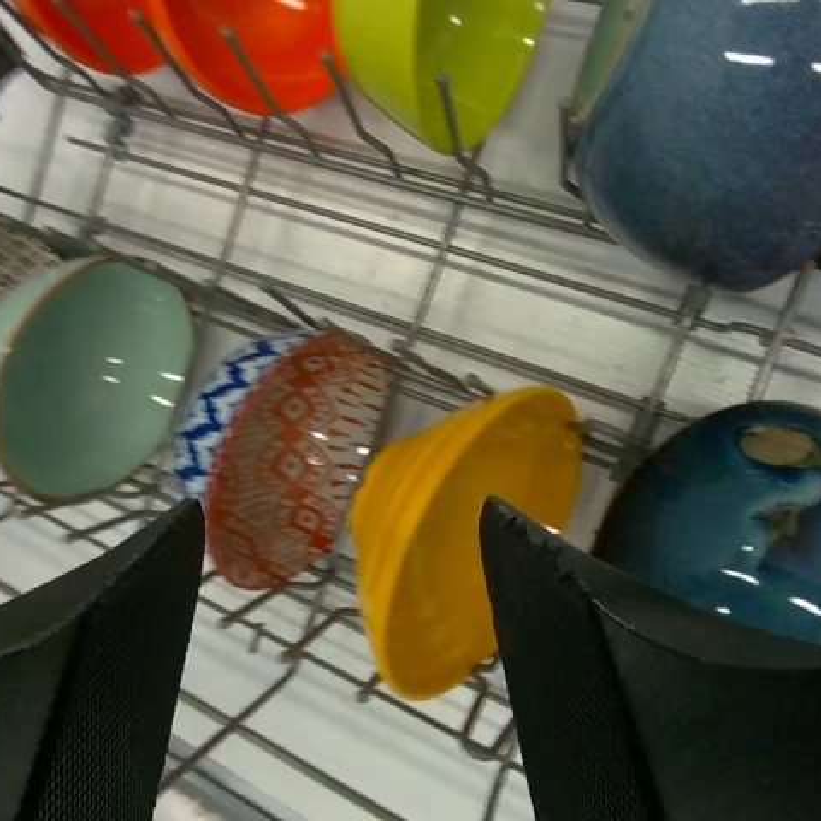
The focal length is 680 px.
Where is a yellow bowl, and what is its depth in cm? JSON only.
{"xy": [455, 532], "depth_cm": 26.0}
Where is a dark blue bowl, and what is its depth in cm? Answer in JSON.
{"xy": [763, 515], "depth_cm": 18.4}
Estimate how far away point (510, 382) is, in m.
0.321
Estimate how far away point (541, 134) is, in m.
0.304
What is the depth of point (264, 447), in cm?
32.2
